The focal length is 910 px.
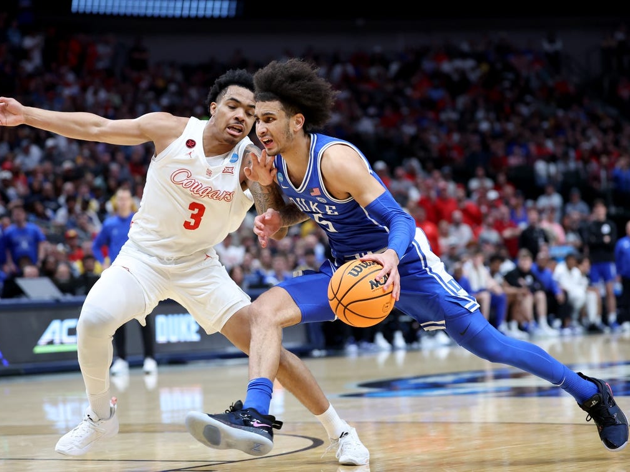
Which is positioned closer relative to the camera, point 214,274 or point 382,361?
point 214,274

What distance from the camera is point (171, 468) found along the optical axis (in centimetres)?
439

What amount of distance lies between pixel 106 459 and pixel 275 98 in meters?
2.11

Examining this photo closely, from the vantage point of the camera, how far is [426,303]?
476 cm

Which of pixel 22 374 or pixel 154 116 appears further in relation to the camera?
pixel 22 374

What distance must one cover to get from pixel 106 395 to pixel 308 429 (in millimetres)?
1460

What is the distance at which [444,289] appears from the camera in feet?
15.5

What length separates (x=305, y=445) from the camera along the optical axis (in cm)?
523

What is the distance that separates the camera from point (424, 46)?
26883 millimetres

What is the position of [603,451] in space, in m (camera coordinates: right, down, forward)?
(1.47, 1.10, 4.69)

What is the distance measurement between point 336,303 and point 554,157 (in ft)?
66.0

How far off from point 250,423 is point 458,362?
749 cm

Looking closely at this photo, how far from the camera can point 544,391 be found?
758cm

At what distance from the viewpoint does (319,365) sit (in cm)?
1147

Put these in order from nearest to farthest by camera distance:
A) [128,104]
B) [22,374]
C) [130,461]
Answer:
[130,461], [22,374], [128,104]

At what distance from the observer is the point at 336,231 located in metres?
4.81

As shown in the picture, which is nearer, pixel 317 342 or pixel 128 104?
pixel 317 342

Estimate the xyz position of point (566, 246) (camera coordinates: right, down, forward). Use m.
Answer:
(4.95, 0.21, 18.03)

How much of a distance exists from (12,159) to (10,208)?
9.68 feet

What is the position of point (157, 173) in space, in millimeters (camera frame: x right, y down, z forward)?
(-886, -352, 5119)

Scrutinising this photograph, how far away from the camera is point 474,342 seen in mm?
4725

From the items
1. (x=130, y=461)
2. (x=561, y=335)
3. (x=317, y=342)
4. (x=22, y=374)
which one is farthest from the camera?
(x=561, y=335)

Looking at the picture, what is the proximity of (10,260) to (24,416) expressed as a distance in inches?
238
